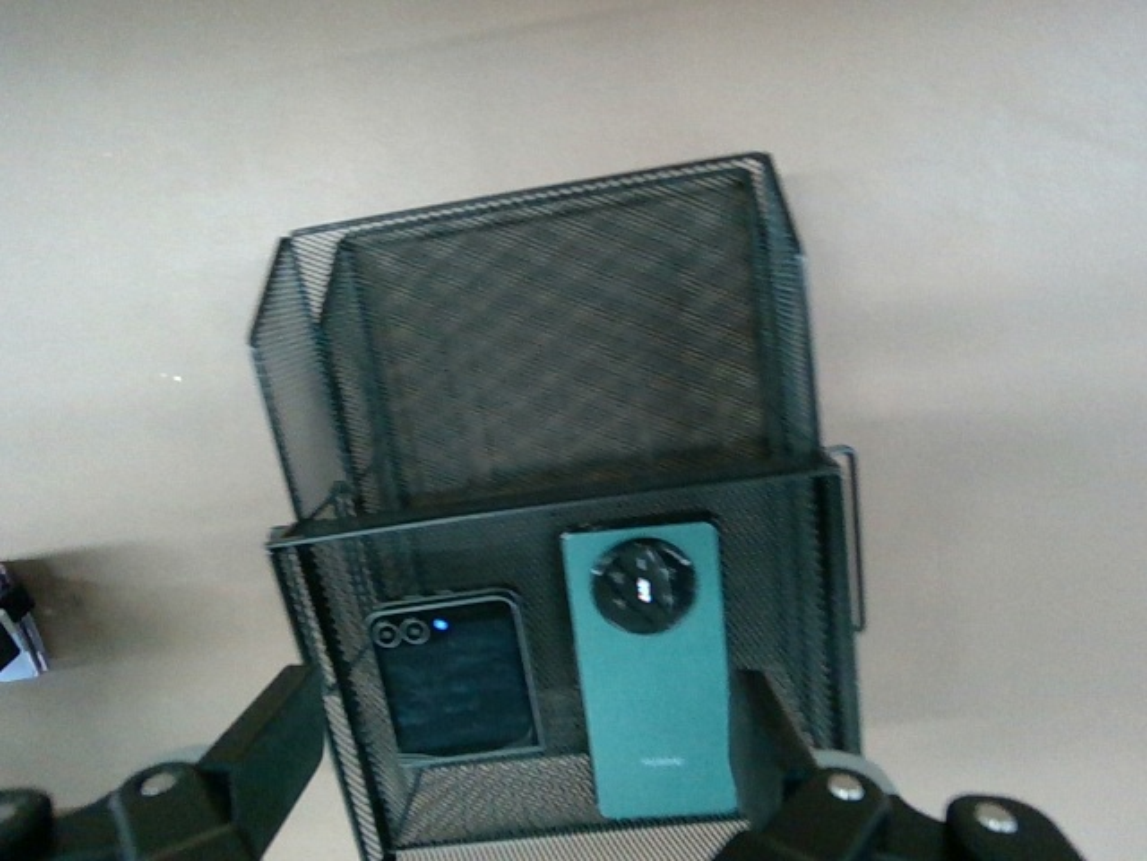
[INFO] Euclidean the black phone at [452, 673]–the green phone at [649, 669]: 92 millimeters
[INFO] depth to the black phone at [452, 673]: 325 millimeters
[INFO] the green phone at [649, 669] aperture needed: 69 millimeters
[INFO] the black phone at [452, 673] width: 71 millimeters
